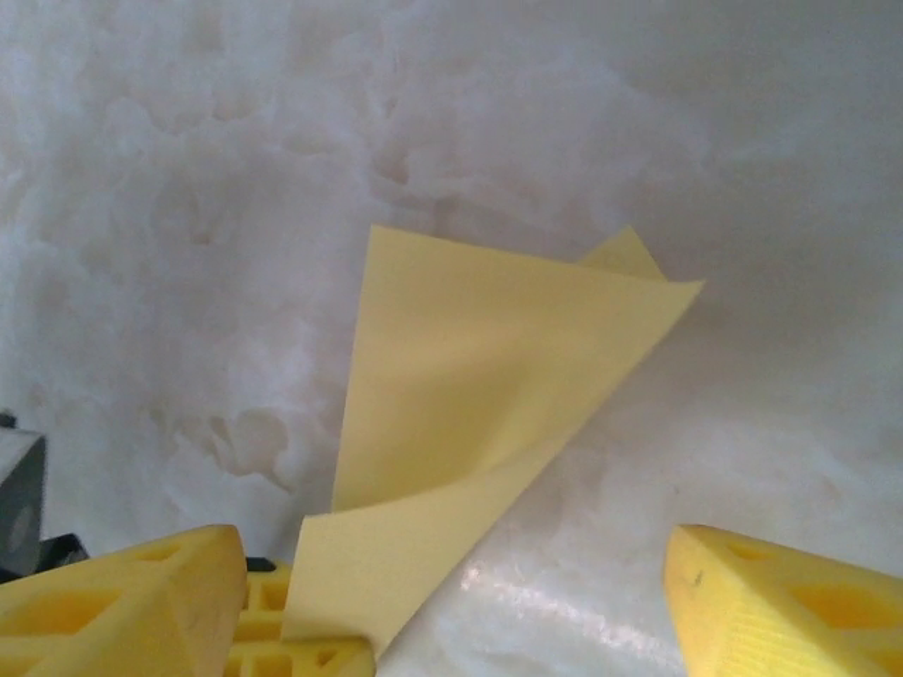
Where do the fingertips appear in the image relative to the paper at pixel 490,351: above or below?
below
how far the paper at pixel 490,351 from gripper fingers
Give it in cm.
6.7
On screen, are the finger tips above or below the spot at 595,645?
above
